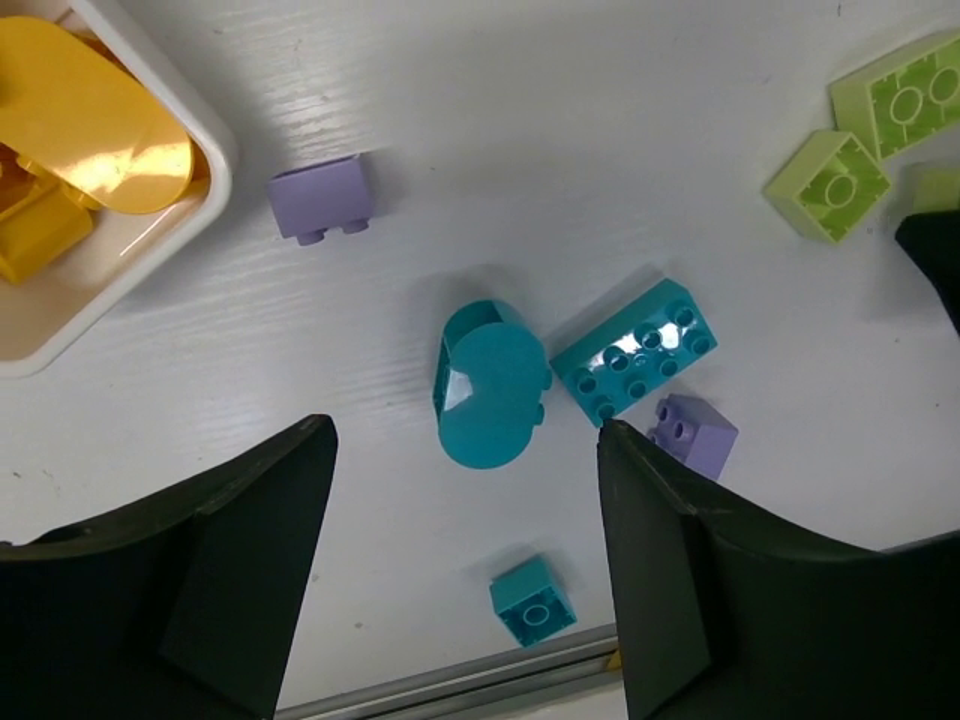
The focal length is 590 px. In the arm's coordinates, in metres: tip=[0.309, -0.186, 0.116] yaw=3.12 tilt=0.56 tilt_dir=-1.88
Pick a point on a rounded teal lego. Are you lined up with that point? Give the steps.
Rounded teal lego: at (495, 375)
Spot straight below the gripper: (423, 320)
Error right in the image ≈ 0.024 m
Error up in the image ≈ -0.014 m
Image right, in the arm's axes = (cos(yaw), sin(yaw)) = (cos(3.12), sin(3.12)) = (-1.000, 0.022)
Image up, in the arm's axes = (-sin(yaw), cos(yaw)) = (-0.022, -1.000)
Move = error right * image right + error up * image up = 0.024 * (-1.000, 0.022) + (-0.014) * (-0.022, -1.000) = (-0.024, 0.015) m
New position = tip + move = (0.309, -0.186) + (-0.024, 0.015) = (0.285, -0.171) m
Distance to move = sqrt((-0.024)^2 + 0.015^2) = 0.028 m
Lined up (within 0.02 m)? 0.028 >= 0.02, so no
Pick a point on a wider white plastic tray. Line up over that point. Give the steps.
Wider white plastic tray: at (48, 311)
Spot straight below the gripper: (423, 320)
Error right in the image ≈ -0.127 m
Error up in the image ≈ 0.016 m
Image right, in the arm's axes = (cos(yaw), sin(yaw)) = (cos(3.12), sin(3.12)) = (-1.000, 0.022)
Image up, in the arm's axes = (-sin(yaw), cos(yaw)) = (-0.022, -1.000)
Move = error right * image right + error up * image up = -0.127 * (-1.000, 0.022) + 0.016 * (-0.022, -1.000) = (0.127, -0.019) m
New position = tip + move = (0.309, -0.186) + (0.127, -0.019) = (0.436, -0.205) m
Distance to move = sqrt(0.127^2 + (-0.019)^2) = 0.128 m
Lined up already (within 0.02 m)? 0.128 >= 0.02, so no
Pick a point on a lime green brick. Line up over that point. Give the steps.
Lime green brick: at (831, 183)
Spot straight below the gripper: (423, 320)
Error right in the image ≈ 0.159 m
Error up in the image ≈ 0.055 m
Image right, in the arm's axes = (cos(yaw), sin(yaw)) = (cos(3.12), sin(3.12)) = (-1.000, 0.022)
Image up, in the arm's axes = (-sin(yaw), cos(yaw)) = (-0.022, -1.000)
Move = error right * image right + error up * image up = 0.159 * (-1.000, 0.022) + 0.055 * (-0.022, -1.000) = (-0.160, -0.052) m
New position = tip + move = (0.309, -0.186) + (-0.160, -0.052) = (0.149, -0.238) m
Distance to move = sqrt((-0.160)^2 + (-0.052)^2) = 0.168 m
Lined up already (within 0.02 m)? 0.168 >= 0.02, so no
